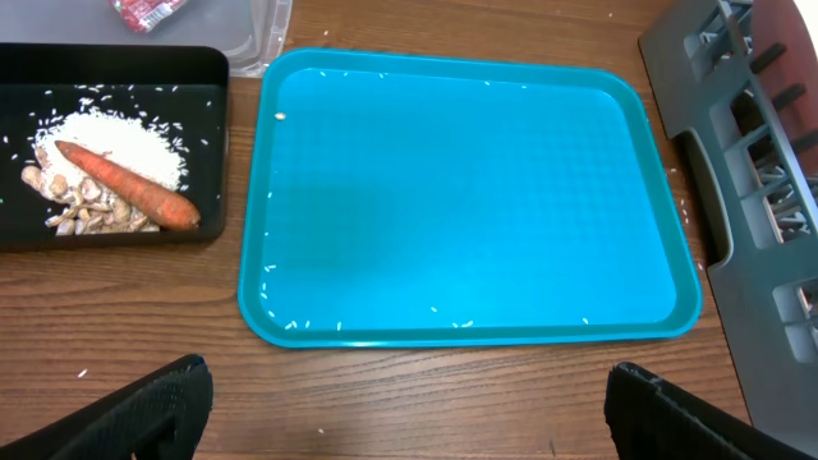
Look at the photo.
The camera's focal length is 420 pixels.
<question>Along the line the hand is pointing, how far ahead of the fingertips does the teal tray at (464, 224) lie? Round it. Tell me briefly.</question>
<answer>Roughly 28cm.</answer>
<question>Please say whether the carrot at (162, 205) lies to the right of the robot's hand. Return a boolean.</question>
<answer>false</answer>
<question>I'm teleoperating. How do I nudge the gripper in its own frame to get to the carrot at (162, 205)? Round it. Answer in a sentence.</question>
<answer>Move the gripper 20cm left, 5cm down and 23cm forward.</answer>
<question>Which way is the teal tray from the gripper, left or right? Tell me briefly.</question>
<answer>Right, no doubt.</answer>
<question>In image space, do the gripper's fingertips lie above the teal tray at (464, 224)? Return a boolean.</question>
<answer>False.</answer>
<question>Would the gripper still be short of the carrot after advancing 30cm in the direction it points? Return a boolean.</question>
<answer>false</answer>
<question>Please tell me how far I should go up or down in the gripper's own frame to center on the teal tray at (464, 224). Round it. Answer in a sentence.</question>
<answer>Move the gripper 9cm down.</answer>
